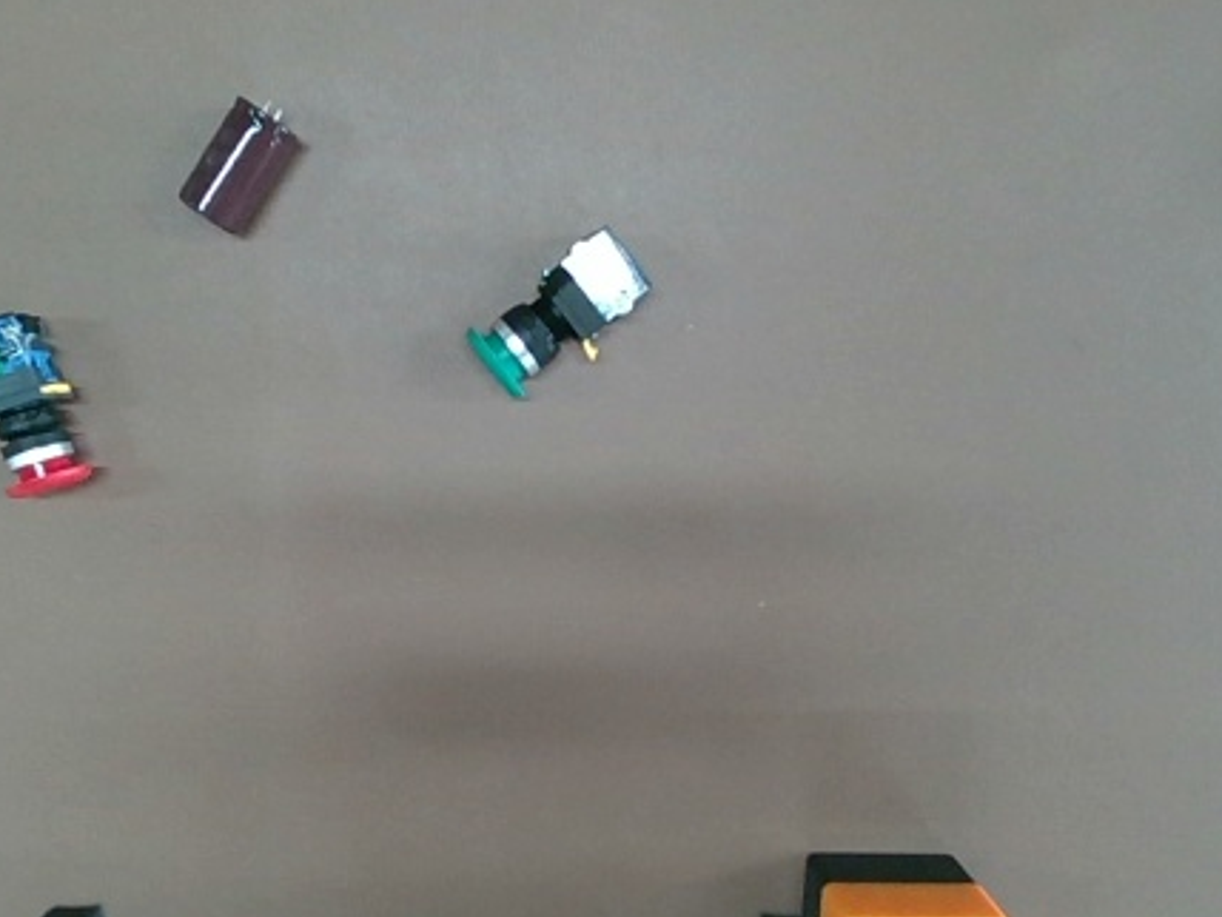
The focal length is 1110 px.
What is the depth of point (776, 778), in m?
0.544
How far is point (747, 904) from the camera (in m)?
0.557
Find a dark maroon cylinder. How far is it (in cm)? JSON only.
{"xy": [237, 175], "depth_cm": 47.3}
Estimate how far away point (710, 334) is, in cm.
50.2
